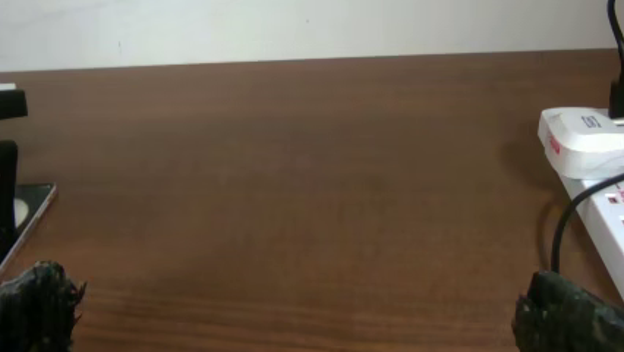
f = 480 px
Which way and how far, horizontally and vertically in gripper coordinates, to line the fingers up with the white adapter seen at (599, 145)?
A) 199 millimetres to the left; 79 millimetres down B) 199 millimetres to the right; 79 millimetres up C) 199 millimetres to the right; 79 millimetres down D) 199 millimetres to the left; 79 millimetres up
C)
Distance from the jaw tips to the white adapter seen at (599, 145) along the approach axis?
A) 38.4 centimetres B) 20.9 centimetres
B)
